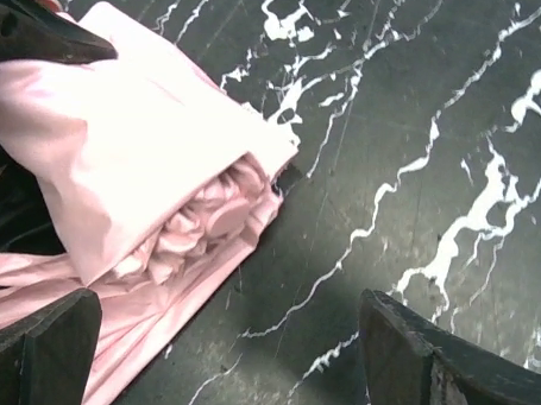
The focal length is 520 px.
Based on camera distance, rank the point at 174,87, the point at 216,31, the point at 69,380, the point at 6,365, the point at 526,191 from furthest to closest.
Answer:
1. the point at 216,31
2. the point at 526,191
3. the point at 174,87
4. the point at 69,380
5. the point at 6,365

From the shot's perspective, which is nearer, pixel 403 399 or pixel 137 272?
pixel 403 399

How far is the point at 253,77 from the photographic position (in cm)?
25.8

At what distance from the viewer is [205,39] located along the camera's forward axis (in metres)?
0.27

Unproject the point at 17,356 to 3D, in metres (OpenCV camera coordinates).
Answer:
(-0.048, 0.029, 0.094)

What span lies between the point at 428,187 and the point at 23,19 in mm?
175

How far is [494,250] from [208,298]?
132mm

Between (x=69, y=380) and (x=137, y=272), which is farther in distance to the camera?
(x=137, y=272)

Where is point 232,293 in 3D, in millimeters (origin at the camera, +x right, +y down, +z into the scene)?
(-18, 44, 244)

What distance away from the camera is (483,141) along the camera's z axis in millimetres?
236

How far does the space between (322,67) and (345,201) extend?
0.217ft

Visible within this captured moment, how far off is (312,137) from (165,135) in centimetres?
9.6

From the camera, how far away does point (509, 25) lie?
0.24 m

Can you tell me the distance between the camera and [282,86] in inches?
10.04

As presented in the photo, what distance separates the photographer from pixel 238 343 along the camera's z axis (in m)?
0.24

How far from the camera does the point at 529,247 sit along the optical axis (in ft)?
0.74

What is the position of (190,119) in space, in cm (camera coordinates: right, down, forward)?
(-2.7, -2.8, 17.6)

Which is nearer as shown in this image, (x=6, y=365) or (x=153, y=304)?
(x=6, y=365)

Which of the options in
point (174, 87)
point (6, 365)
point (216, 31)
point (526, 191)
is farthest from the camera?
point (216, 31)

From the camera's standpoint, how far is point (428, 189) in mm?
237

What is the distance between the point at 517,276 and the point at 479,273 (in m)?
0.02

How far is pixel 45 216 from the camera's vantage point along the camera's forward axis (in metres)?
0.22

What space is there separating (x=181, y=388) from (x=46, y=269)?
0.282ft
